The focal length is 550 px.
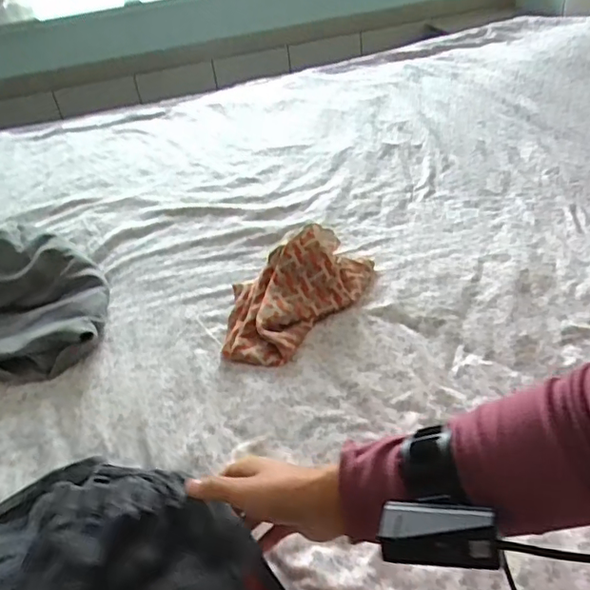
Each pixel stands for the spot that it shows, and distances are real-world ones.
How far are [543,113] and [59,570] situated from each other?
124.3 centimetres

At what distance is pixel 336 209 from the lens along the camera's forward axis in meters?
1.001

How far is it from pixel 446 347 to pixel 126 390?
407mm

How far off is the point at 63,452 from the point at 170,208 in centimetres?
52.9

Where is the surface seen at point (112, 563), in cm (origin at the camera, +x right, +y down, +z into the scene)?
(-13.3, 19.6, 40.2)

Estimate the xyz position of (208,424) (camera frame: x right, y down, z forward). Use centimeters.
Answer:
(-9.9, 14.9, 63.4)

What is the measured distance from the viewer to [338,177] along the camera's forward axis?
1086 mm

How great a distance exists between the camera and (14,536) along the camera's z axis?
500 millimetres

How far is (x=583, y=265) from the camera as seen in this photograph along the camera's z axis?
0.802 m

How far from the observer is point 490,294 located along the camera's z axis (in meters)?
0.770

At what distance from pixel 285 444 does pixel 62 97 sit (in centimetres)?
195.6

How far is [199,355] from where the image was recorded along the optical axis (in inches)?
28.52

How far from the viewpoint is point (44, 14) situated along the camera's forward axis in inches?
95.69

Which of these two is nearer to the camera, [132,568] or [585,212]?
[132,568]

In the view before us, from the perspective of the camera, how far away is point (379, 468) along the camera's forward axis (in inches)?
14.98

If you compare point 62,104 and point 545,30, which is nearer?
point 545,30

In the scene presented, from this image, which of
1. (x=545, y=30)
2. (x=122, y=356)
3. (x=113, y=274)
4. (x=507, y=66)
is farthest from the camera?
(x=545, y=30)

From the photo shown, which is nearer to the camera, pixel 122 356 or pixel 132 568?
pixel 132 568

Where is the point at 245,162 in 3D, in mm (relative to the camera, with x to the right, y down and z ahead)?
(-107, -285, 1184)

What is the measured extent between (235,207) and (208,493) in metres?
0.661

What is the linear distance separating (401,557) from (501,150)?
98.5 centimetres

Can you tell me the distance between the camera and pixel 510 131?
1.204 m

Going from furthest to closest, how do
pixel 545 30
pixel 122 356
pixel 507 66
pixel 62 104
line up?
pixel 62 104, pixel 545 30, pixel 507 66, pixel 122 356
